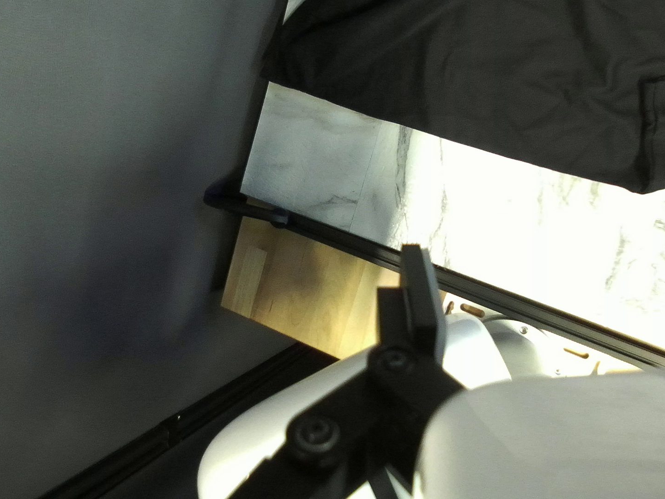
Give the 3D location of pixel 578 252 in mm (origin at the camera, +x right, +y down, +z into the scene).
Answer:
(262, 3, 518)

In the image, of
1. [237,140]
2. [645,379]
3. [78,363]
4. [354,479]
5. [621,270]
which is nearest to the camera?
[645,379]

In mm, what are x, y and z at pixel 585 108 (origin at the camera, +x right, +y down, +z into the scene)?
(258, -144, 498)

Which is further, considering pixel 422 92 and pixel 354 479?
pixel 422 92

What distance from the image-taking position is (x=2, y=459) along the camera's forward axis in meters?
0.502

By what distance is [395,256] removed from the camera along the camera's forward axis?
58.6cm

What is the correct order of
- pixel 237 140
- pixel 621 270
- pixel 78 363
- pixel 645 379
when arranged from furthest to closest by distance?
pixel 237 140
pixel 78 363
pixel 621 270
pixel 645 379

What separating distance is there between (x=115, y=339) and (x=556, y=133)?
1.769 feet

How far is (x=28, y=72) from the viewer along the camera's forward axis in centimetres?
39.6

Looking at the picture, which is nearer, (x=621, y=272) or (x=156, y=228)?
(x=621, y=272)

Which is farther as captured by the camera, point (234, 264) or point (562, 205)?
point (234, 264)

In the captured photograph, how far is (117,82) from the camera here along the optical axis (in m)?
0.469

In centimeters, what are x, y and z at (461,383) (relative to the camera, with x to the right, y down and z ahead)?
(2.0, 2.1, 7.7)

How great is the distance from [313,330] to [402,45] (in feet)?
1.185

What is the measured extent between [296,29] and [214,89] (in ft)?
0.399

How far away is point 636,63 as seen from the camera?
1.539 ft

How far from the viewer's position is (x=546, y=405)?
0.070 meters

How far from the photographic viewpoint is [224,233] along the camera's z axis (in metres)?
0.705

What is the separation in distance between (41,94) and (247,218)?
0.965 feet

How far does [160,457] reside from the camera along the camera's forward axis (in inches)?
28.15

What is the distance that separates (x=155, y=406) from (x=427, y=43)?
59.4 cm

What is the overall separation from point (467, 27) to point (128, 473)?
687mm

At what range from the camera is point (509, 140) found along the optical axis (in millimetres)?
531
